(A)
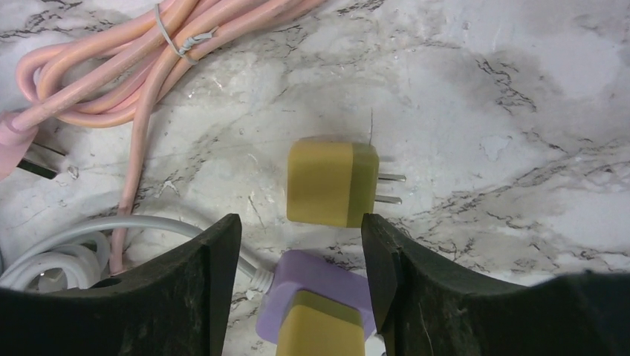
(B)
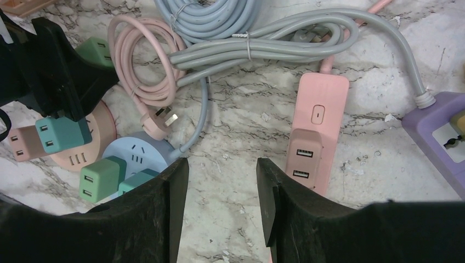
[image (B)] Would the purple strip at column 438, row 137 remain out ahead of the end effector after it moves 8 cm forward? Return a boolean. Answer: false
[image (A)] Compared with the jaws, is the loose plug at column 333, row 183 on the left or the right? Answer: right
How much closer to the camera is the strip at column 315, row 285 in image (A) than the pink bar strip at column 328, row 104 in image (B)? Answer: 3.7 cm
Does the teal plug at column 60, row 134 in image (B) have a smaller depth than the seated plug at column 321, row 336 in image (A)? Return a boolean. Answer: false
